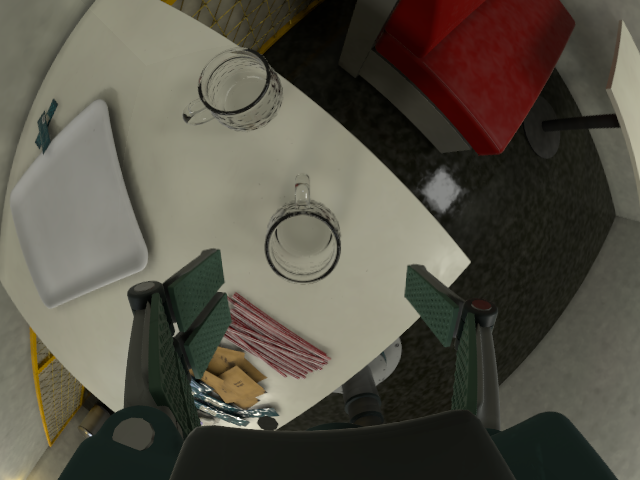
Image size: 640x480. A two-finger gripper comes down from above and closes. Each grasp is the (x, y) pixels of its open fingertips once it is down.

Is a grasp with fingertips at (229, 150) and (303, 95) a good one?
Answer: No

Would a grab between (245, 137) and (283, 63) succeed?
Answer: Yes

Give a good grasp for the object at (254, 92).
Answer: [[221, 127], [281, 81]]

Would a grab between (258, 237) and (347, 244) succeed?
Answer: Yes

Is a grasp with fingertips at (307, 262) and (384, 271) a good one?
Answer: No

